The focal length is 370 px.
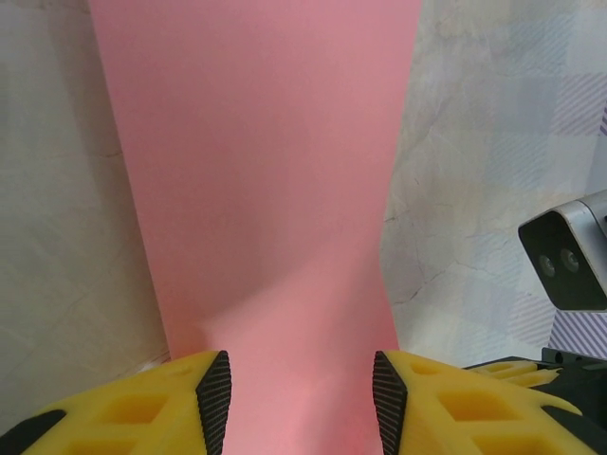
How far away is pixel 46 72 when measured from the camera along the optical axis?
2.70 inches

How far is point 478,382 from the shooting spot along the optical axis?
0.232 ft

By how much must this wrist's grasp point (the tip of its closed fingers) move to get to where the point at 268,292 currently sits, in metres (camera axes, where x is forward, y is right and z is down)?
(0.026, -0.010, -0.015)

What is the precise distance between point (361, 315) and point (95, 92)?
13.0 cm

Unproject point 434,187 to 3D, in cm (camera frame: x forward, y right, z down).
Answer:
(18.7, 6.9, -2.1)

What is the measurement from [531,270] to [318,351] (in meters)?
0.323

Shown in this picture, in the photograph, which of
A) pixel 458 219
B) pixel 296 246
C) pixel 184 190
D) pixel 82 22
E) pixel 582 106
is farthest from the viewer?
pixel 582 106

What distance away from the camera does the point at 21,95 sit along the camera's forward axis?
0.219 feet

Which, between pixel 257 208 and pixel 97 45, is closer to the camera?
pixel 97 45

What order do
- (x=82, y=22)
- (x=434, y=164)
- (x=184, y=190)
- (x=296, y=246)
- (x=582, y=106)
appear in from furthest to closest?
(x=582, y=106)
(x=434, y=164)
(x=296, y=246)
(x=184, y=190)
(x=82, y=22)

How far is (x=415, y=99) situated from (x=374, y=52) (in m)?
0.035

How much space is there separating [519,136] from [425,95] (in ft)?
0.469

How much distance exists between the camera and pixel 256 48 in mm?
98

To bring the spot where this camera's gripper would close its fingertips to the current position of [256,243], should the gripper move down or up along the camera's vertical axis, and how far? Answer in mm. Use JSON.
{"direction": "up", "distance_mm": 31}

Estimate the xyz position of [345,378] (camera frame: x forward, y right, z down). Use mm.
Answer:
(165, 21, 67)

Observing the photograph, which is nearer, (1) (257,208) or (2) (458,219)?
(1) (257,208)

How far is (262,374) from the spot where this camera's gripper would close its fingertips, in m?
0.037

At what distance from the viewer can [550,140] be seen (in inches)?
12.79

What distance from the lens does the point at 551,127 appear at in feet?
1.034

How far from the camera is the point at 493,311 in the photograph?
0.307m

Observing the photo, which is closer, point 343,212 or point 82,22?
point 82,22

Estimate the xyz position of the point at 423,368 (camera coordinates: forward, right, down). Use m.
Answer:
(0.078, 0.027, 0.030)

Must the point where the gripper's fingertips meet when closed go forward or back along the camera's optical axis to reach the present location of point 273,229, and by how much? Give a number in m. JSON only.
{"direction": "forward", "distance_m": 0.022}

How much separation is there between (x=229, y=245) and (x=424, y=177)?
0.366 ft

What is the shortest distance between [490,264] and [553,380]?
0.546ft

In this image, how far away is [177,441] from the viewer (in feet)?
0.189

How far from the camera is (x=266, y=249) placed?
0.115 m
